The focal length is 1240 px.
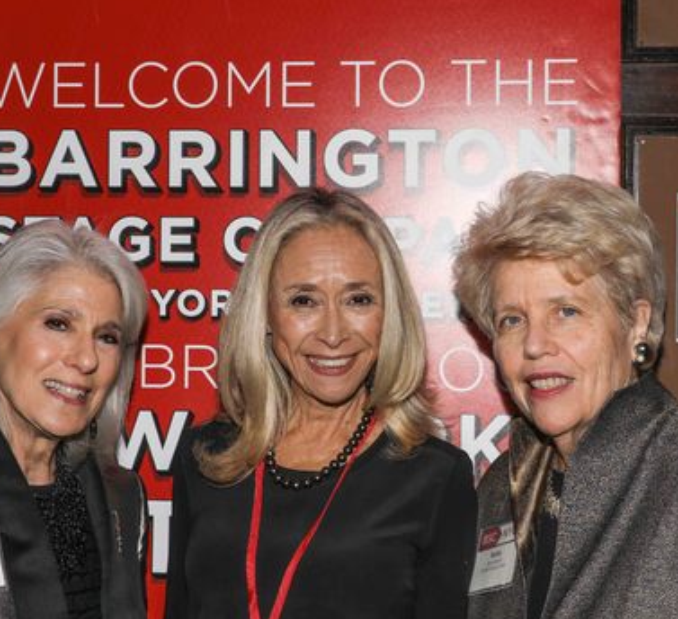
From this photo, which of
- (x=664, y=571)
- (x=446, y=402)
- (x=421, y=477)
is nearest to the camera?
(x=664, y=571)

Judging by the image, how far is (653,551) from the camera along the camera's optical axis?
2119 millimetres

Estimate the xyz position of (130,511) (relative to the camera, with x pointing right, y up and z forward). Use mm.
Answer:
(-449, -435, 2673)

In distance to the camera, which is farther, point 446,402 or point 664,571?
point 446,402

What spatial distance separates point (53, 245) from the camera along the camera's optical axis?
2.50 meters

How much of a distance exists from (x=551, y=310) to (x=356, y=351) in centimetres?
45

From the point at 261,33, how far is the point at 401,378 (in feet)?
3.67

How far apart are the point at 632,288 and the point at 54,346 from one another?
112cm

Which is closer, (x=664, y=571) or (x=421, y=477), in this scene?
(x=664, y=571)

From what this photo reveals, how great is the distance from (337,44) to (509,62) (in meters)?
0.45

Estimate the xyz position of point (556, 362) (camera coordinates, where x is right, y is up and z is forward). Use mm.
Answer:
(397, -97, 2279)

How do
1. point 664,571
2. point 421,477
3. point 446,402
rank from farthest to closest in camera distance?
point 446,402 → point 421,477 → point 664,571

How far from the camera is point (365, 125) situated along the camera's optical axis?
10.6 ft

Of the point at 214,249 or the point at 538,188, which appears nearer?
the point at 538,188

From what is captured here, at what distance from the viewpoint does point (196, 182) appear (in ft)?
10.6

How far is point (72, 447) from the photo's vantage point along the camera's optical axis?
2678 mm

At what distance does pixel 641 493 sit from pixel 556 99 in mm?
1318

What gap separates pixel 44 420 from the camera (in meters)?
2.45

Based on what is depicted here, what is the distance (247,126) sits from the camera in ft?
10.6

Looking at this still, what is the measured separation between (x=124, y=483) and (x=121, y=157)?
0.94 meters

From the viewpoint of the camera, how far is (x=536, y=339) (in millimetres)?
2291

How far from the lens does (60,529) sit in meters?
2.48

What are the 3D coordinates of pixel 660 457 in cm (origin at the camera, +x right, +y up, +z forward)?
(56, -26, 219)
